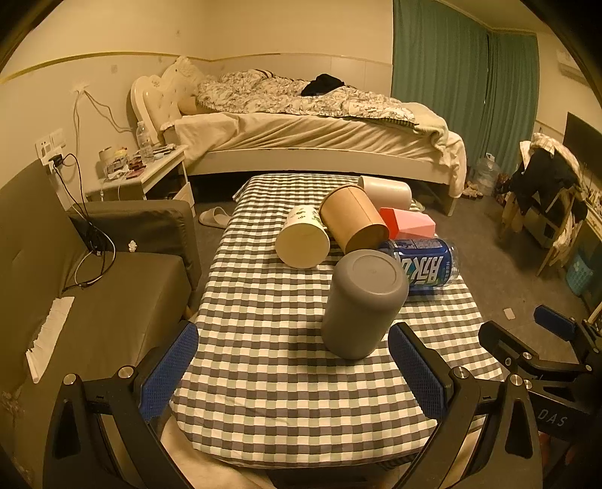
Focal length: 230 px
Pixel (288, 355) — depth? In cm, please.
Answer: Approximately 22.8 cm
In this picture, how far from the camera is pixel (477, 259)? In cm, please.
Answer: Approximately 109.1 cm
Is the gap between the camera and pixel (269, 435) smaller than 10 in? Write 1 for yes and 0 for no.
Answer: 1
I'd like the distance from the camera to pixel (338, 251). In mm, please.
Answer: Approximately 352 mm
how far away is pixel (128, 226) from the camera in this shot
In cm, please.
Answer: Approximately 62.0 cm
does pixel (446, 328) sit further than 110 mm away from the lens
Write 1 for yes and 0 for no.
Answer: 1
